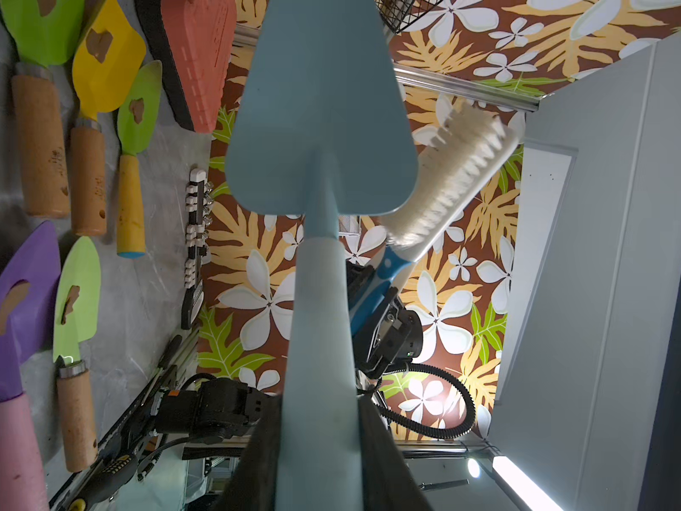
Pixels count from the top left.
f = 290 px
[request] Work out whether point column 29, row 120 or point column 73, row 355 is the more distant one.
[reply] Point column 73, row 355
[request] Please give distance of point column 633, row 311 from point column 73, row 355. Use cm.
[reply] 229.2 centimetres
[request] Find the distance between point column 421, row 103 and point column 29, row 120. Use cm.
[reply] 90.3 centimetres
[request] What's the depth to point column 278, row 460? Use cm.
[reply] 7.3 centimetres
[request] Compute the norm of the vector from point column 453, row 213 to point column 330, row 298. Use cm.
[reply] 12.3 centimetres
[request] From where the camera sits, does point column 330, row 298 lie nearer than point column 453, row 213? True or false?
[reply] True
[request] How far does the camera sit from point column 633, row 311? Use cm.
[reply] 165.8 centimetres
